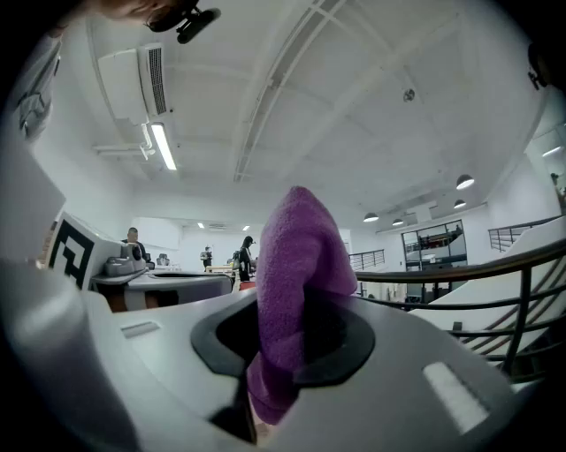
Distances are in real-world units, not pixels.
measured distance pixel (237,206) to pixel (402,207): 7.67 m.
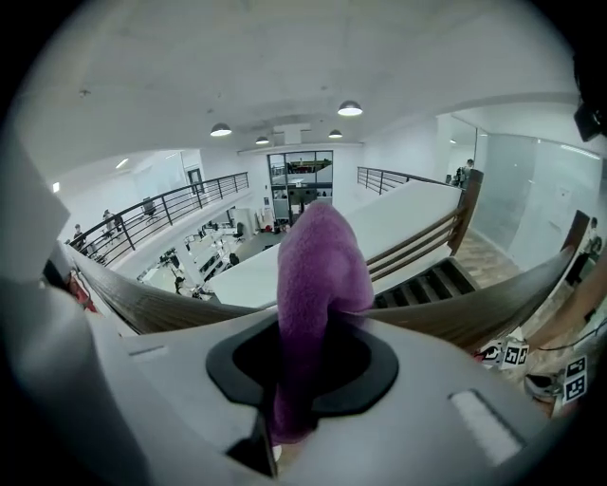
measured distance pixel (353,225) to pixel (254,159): 7.11 m.
